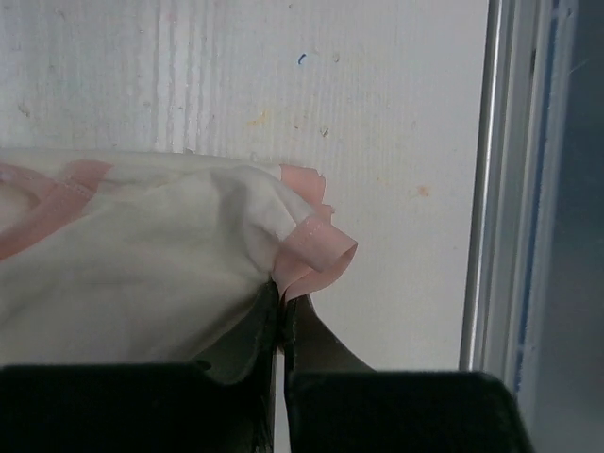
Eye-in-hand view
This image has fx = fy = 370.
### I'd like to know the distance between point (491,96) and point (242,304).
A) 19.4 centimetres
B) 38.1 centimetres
A

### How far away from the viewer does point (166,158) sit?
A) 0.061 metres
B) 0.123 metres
B

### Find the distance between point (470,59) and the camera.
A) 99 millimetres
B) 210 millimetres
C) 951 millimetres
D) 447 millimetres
B

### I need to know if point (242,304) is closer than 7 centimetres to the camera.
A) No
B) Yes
A

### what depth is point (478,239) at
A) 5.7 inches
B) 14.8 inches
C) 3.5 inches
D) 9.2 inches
D

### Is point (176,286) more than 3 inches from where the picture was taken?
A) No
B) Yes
B

